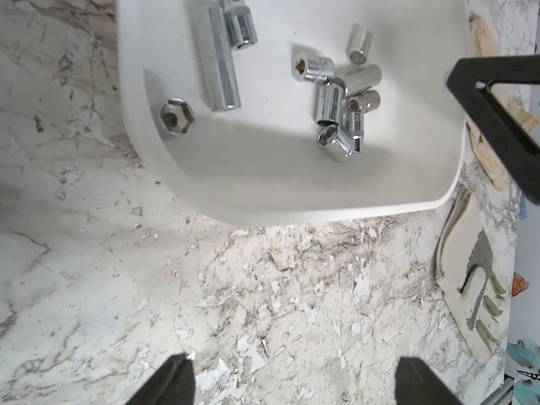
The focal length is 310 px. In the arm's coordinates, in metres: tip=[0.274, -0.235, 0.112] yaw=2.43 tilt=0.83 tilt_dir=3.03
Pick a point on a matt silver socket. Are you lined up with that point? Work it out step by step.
Matt silver socket: at (360, 36)
Spot straight below the gripper: (171, 289)
Offset right in the image ≈ 0.140 m
Offset up in the image ≈ 0.164 m
Image right, in the arm's axes = (cos(yaw), sin(yaw)) = (cos(2.43), sin(2.43)) = (-0.757, 0.653)
Image up, in the arm's axes = (-sin(yaw), cos(yaw)) = (-0.653, -0.757)
Move = offset right × image right + offset up × image up = 0.140 × (-0.757, 0.653) + 0.164 × (-0.653, -0.757) = (-0.213, -0.033) m
Goal = tip + move = (0.274, -0.235) + (-0.213, -0.033) = (0.061, -0.268) m
Distance to move = √((-0.213)² + (-0.033)²) = 0.216 m
Lined up (within 0.02 m)? 0.216 ≥ 0.02, so no
